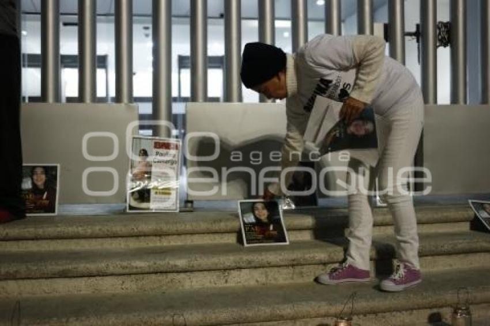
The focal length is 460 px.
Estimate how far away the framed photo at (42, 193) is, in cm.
264.3
